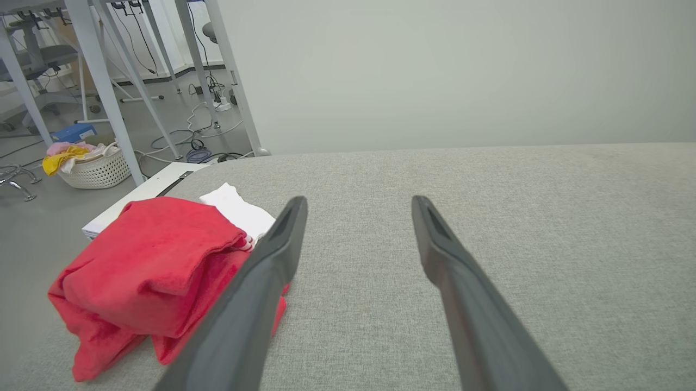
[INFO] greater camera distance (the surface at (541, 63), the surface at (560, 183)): The surface at (541, 63)
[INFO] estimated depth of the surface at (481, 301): 2.5 inches
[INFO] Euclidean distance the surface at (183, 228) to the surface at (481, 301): 8.8 inches
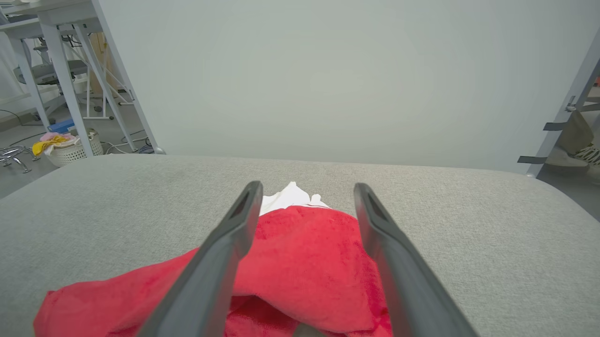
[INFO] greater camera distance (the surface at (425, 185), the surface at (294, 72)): The surface at (294, 72)
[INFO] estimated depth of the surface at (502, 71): 18.9 inches
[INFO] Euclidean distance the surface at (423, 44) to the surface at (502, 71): 7.2 inches
